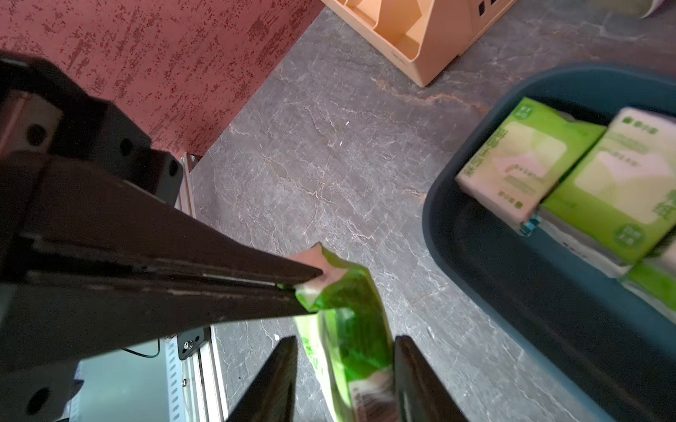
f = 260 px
- The surface at (79, 99) closer than the surface at (371, 63)? Write 1 for yes and 0 for no.
- 1
- quick check: the surface at (482, 93) or the surface at (238, 280) closer to cam?
- The surface at (238, 280).
- What's the distance to the surface at (197, 381) from the camera position? (in centimeters)
- 38.7 centimeters.
- What's the camera depth reading for the surface at (285, 33)? (in centimeters)
- 52.0 centimeters.
- What's the z-distance of the surface at (106, 54) from the camera? (in centimeters)
- 42.4 centimeters.
